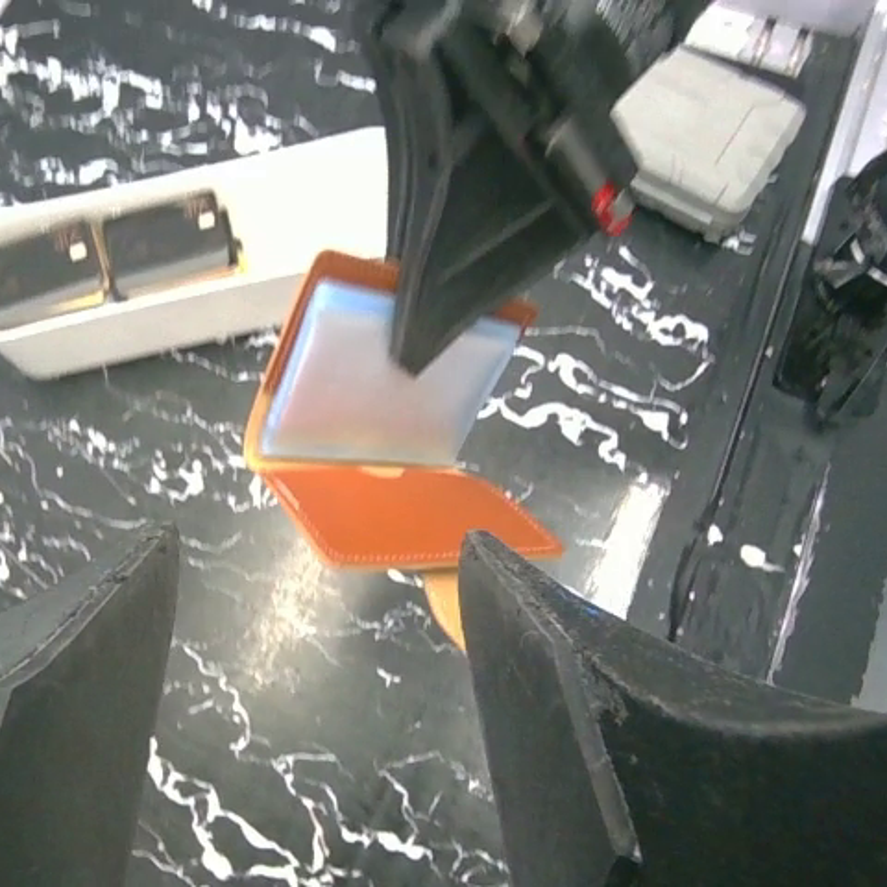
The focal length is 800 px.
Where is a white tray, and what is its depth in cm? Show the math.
Location: (303, 194)
Opposite edges: (162, 177), (198, 343)
Size in the image = sqrt((198 - 162)^2 + (343 - 177)^2) = 170 px
Real size ≈ 12.7 cm
Depth = focal length * real size / size in the image = 800 * 12.7 / 170 = 59.8 cm
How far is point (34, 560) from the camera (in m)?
0.576
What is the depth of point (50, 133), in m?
0.697
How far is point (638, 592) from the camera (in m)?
0.546
